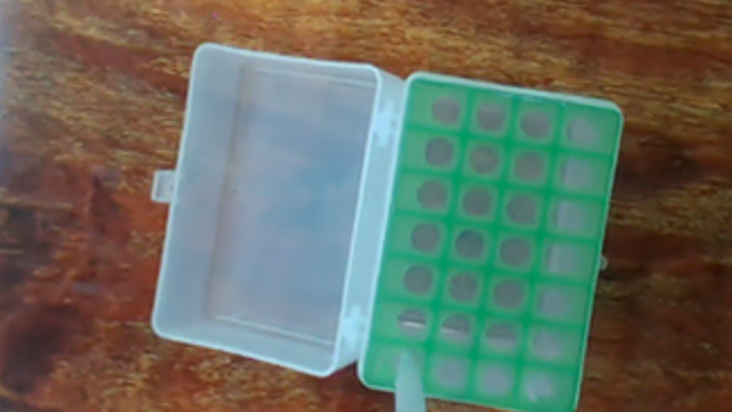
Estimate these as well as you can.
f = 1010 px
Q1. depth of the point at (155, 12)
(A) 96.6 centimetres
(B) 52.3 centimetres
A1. (B) 52.3 centimetres

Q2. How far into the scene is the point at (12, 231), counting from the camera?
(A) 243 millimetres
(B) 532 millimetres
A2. (B) 532 millimetres

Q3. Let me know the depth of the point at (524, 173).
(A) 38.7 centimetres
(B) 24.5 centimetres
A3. (A) 38.7 centimetres

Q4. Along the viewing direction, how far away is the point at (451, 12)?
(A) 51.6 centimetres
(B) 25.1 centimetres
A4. (A) 51.6 centimetres

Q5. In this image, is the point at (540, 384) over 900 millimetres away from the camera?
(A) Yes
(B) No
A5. (B) No

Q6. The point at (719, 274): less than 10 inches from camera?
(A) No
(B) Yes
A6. (A) No

